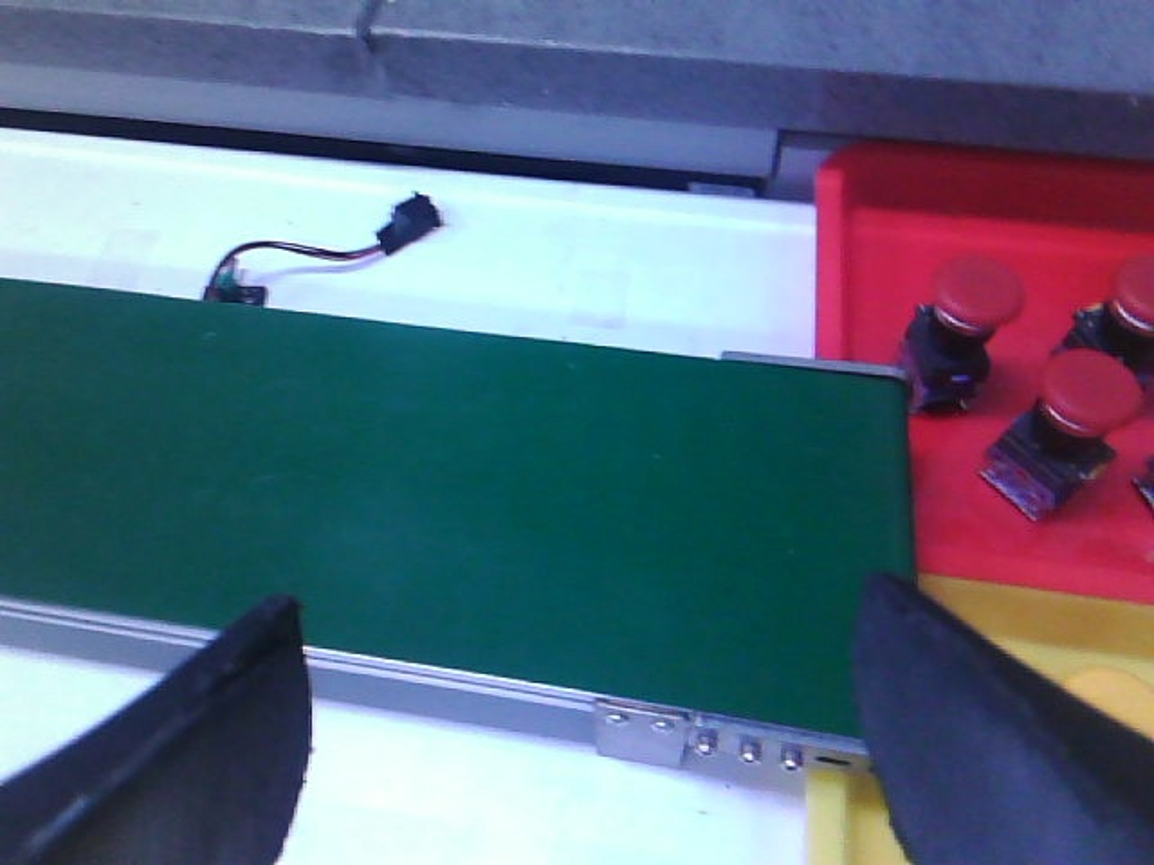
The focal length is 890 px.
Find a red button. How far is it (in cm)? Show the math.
Location: (1091, 395)
Edge pixels: (1065, 352), (1111, 429)
Size in pixels = √((1111 - 1065)² + (429 - 352)²) = 90 px
True size ≈ 3.6 cm
Depth = focal length · true size / size in pixels = 890 · 3.6 / 90 = 35.6 cm
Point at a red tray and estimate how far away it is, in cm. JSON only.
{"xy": [904, 208], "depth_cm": 50.9}
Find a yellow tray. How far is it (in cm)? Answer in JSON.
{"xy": [1091, 644], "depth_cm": 37.0}
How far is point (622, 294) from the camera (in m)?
0.49
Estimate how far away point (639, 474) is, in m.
0.35
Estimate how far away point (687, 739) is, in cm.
31.3
